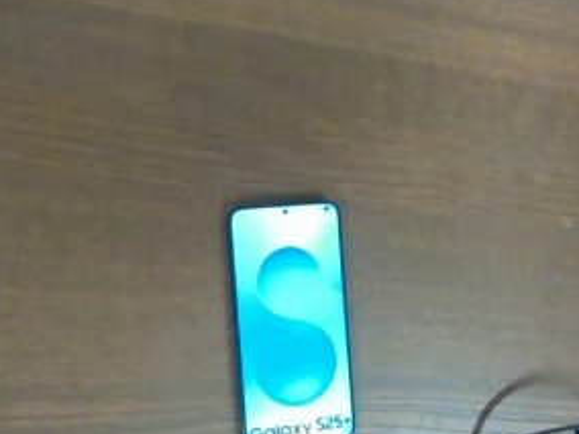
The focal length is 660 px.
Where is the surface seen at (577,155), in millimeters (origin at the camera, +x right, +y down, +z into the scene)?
(223, -47, 517)

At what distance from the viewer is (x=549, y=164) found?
50.9 cm

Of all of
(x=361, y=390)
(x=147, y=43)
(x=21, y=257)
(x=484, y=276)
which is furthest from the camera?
(x=484, y=276)

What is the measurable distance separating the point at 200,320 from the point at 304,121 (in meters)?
0.15

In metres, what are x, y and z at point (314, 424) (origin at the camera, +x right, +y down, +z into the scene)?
(0.016, 0.136, 0.430)

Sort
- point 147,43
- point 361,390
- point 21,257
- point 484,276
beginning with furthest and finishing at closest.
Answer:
point 484,276
point 361,390
point 147,43
point 21,257

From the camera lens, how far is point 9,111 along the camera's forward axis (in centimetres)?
38.9

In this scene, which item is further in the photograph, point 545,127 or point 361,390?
point 545,127

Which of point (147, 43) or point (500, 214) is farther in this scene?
point (500, 214)

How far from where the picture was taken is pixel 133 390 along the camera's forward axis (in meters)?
0.40

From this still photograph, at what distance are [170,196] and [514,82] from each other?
0.27 metres

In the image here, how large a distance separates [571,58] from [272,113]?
0.823 ft

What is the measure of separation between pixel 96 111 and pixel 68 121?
0.02 meters

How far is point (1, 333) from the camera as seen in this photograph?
1.252 ft

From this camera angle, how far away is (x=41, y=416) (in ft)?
1.27

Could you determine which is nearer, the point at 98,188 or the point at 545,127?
the point at 98,188

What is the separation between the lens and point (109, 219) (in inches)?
15.92

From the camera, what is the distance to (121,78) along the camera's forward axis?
1.348 feet

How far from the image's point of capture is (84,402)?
0.40 meters

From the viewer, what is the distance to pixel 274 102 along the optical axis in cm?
44.2

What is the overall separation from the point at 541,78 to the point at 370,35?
0.14 metres

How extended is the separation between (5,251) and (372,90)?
0.859 feet

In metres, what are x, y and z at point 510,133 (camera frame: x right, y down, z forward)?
(0.165, -0.062, 0.499)
